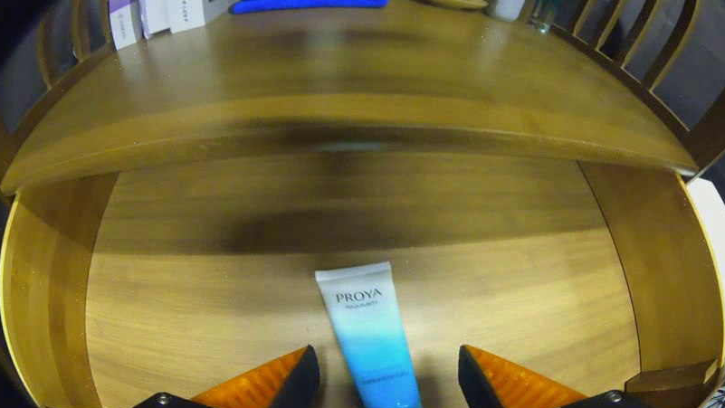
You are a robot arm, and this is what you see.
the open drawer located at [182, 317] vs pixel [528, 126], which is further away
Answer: open drawer located at [182, 317]
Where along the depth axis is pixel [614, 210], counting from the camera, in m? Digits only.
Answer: 0.21
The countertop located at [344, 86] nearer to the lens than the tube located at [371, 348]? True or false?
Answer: true
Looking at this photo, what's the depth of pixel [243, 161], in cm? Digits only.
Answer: 24
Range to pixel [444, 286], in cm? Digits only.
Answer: 19
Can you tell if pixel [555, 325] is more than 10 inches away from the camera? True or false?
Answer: false
